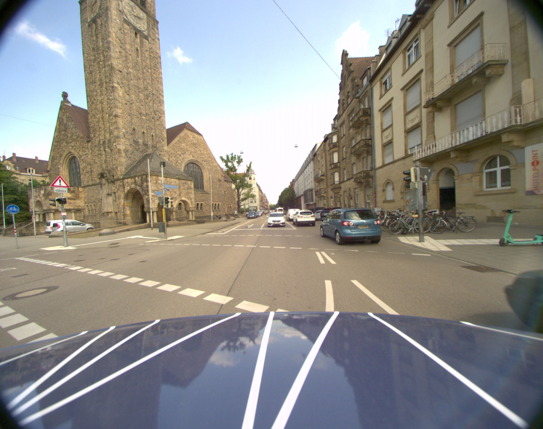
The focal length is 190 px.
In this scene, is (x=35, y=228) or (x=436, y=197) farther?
(x=35, y=228)

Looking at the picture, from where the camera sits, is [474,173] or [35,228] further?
[35,228]

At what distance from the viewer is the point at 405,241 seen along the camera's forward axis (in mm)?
8666

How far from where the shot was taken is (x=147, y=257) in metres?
8.29

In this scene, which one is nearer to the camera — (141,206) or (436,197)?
(436,197)

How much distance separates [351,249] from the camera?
7.85 meters

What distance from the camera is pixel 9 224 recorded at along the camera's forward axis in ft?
110

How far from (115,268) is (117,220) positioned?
2490cm

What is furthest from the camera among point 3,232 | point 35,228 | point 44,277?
point 3,232

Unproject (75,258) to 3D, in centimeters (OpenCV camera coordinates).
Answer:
(-937, 197, 907)

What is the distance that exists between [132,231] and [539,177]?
30093 millimetres

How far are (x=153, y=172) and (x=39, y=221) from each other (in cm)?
2185

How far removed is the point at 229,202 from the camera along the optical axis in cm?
4977

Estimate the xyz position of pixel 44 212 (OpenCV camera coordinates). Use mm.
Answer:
(-34942, -562, 29243)

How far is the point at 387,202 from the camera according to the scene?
19.6m

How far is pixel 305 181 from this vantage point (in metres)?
69.6

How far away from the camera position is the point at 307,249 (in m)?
8.16

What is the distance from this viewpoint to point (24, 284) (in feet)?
17.4

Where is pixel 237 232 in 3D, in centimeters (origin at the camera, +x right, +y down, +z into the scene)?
(-309, 142, 1669)

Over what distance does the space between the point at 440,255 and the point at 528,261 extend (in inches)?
70.8

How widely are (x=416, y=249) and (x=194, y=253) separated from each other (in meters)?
9.07

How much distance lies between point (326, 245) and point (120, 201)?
92.9 ft

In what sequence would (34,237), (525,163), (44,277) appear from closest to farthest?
(44,277) < (525,163) < (34,237)
